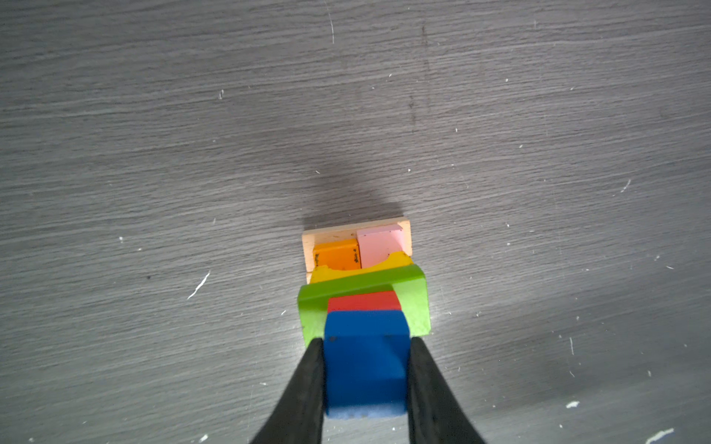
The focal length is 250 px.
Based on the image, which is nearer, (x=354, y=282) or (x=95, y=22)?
(x=354, y=282)

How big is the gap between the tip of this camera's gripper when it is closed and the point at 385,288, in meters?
0.030

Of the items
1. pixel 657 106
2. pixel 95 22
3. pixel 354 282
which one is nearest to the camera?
pixel 354 282

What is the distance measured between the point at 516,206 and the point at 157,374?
0.972 feet

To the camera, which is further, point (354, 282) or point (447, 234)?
point (447, 234)

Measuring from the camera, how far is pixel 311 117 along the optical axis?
0.170 m

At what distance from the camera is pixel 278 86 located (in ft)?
0.542

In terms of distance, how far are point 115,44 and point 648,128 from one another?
0.389 meters

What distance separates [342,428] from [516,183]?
234 millimetres

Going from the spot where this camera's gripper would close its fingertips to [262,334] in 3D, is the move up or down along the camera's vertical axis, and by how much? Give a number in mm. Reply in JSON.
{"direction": "down", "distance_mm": 35}

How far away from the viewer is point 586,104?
193 millimetres

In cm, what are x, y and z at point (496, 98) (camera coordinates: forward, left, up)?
(18.4, -9.8, 7.9)

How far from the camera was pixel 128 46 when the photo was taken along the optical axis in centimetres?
15.2

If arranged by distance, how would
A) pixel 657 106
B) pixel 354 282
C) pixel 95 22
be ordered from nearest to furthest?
1. pixel 354 282
2. pixel 95 22
3. pixel 657 106

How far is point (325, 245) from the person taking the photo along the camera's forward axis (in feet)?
0.526

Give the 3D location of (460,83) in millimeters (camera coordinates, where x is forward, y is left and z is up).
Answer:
(180, -70, 87)

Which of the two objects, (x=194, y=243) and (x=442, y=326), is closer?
(x=194, y=243)

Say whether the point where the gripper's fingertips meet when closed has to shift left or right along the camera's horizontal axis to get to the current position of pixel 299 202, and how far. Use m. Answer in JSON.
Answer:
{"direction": "left", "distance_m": 0.045}

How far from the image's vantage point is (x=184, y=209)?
16.9 centimetres

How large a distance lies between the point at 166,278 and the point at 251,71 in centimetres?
14.5

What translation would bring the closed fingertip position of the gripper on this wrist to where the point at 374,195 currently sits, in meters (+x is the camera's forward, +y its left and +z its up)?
(0.089, -0.008, 0.063)

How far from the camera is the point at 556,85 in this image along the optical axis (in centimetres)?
18.9

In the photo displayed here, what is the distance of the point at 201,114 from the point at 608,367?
0.391 m

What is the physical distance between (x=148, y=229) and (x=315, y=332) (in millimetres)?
141

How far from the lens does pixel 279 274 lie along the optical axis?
183 millimetres

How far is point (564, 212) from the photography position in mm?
203

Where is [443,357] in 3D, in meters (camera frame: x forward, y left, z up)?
(0.208, -0.067, -0.114)
